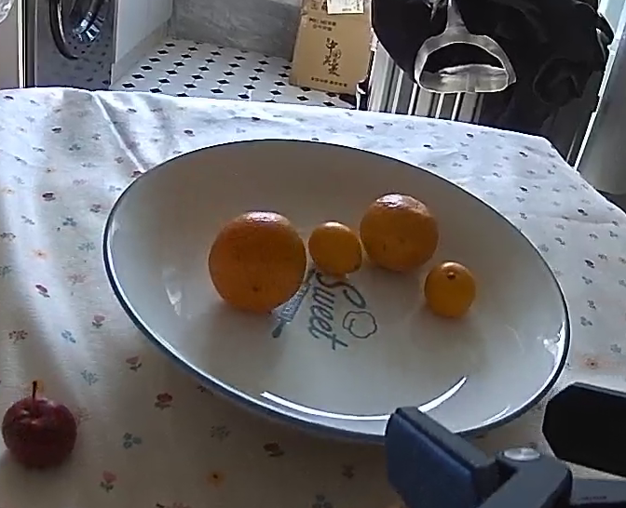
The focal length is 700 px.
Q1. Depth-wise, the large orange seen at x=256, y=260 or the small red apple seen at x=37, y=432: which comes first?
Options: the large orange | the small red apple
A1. the small red apple

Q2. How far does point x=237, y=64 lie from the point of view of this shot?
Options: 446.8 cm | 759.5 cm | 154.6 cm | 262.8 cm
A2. 262.8 cm

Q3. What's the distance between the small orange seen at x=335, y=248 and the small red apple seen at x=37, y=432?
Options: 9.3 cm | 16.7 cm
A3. 16.7 cm

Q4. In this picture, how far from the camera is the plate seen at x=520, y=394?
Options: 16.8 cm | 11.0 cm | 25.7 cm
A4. 25.7 cm

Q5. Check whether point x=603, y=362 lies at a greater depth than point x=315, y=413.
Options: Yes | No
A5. Yes

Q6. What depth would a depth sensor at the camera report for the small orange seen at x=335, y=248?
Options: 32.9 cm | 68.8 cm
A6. 32.9 cm

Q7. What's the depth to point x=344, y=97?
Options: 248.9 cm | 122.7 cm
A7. 248.9 cm

